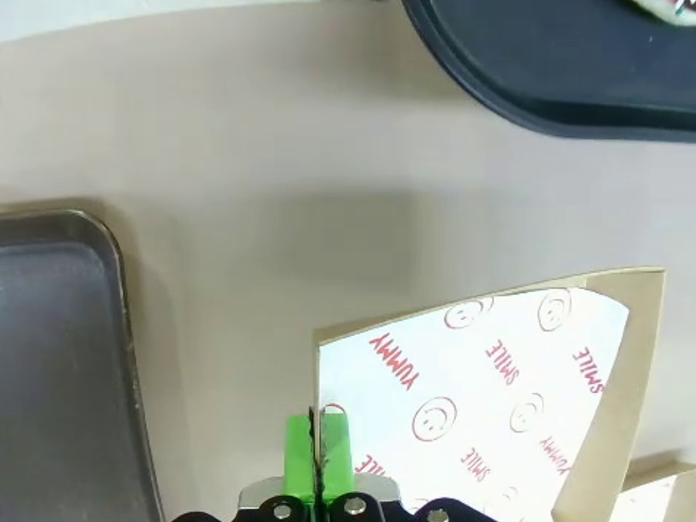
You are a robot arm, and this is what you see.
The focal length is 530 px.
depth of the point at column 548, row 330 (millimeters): 172
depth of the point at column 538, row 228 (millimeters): 306
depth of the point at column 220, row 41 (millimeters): 267
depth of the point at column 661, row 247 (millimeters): 319
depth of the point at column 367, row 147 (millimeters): 286
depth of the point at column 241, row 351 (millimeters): 296
